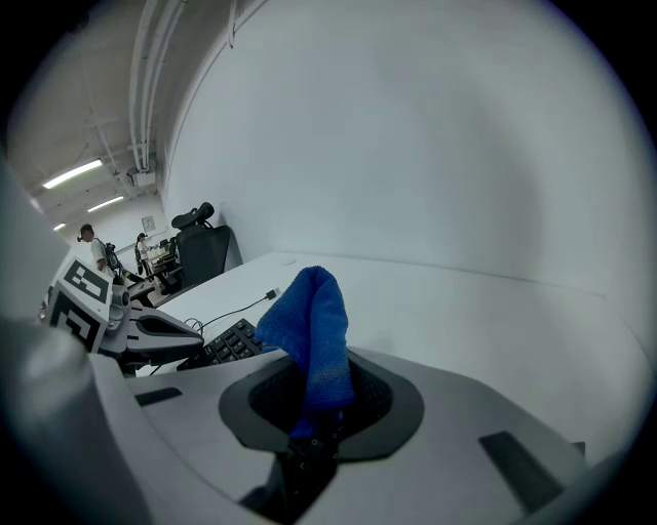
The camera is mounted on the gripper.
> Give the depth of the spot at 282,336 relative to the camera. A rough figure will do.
Approx. 0.08 m.
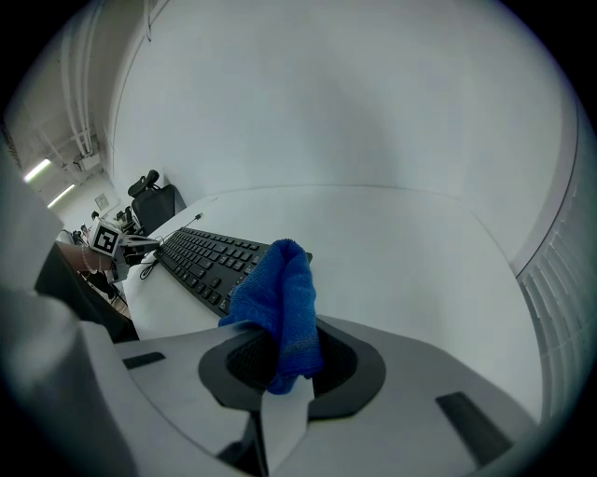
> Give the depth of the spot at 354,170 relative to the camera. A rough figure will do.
Approx. 0.36 m.
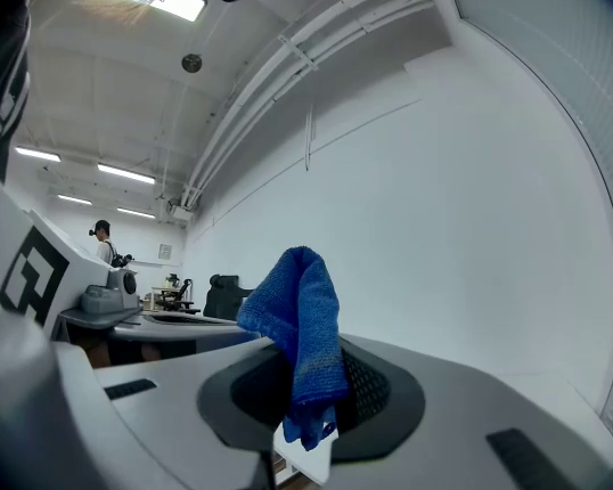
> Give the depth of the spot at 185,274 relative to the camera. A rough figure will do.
Approx. 3.42 m.
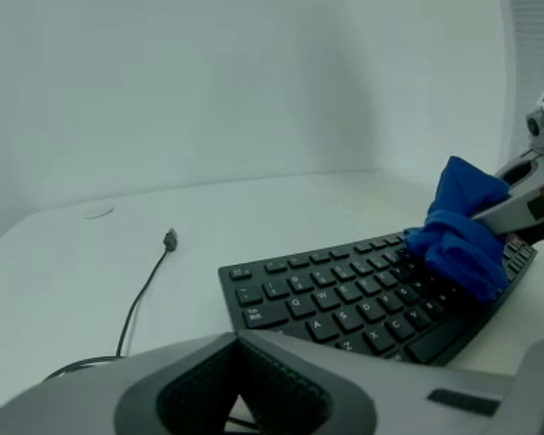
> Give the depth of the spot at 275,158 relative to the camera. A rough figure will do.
Approx. 0.44 m.
